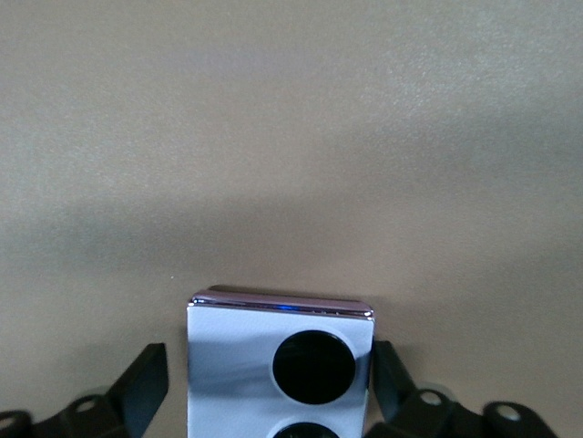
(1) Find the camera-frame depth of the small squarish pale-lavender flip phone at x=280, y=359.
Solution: About 5.3 in from the camera.
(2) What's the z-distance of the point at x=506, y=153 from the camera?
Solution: Approximately 5.3 in.
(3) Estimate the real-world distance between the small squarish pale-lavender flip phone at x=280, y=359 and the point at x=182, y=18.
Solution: About 5.3 in apart.
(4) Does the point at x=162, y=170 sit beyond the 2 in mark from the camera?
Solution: yep
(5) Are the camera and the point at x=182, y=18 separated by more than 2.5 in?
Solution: yep
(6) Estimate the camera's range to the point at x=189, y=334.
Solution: It's 5.3 in away.
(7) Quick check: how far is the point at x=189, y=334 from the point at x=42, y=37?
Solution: The distance is about 5.1 in.
